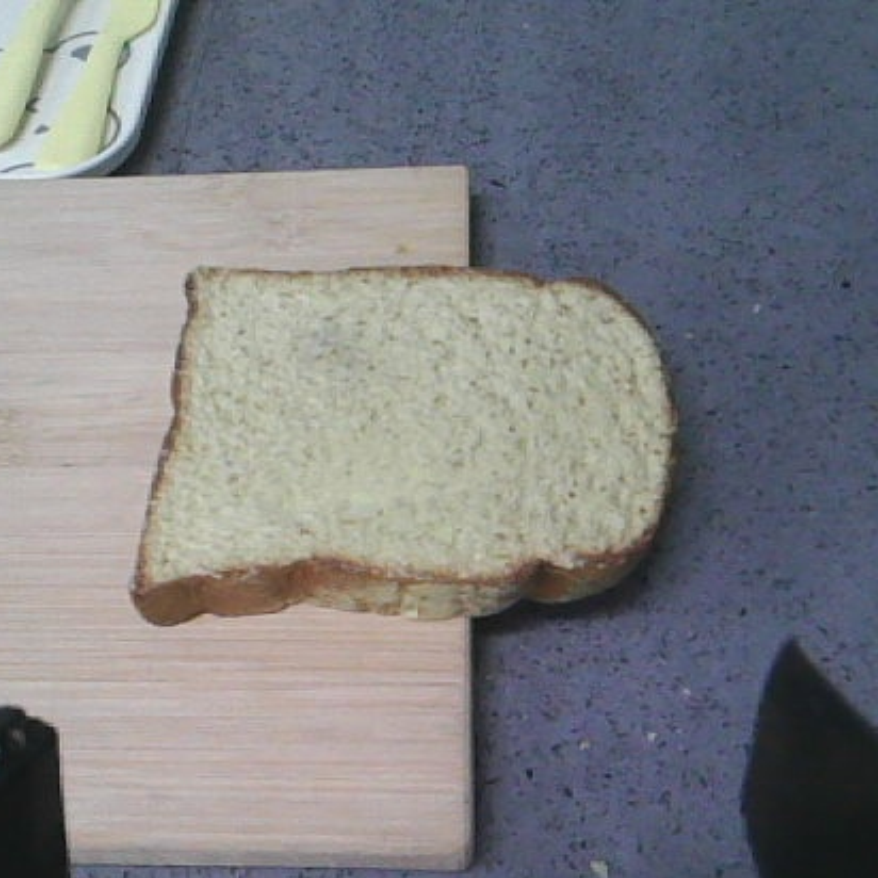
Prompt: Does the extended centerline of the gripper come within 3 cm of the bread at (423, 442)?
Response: Yes

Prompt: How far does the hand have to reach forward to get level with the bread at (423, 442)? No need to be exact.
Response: 17 cm

